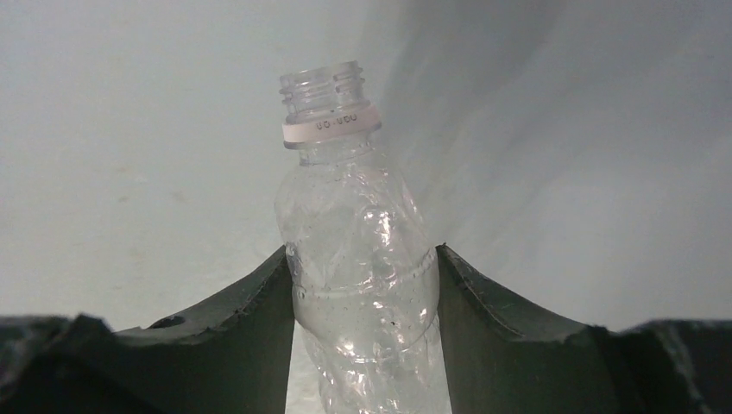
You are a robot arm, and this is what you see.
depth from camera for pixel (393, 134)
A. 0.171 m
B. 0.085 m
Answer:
A.
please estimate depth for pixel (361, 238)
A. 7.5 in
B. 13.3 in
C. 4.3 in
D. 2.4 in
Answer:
C.
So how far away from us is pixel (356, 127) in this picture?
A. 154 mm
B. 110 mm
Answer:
B.
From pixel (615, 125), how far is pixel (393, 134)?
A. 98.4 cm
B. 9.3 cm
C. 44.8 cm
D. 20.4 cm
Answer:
B.
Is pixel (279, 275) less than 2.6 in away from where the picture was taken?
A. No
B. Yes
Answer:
A.
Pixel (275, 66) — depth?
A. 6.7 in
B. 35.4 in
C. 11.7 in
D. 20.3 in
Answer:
A.
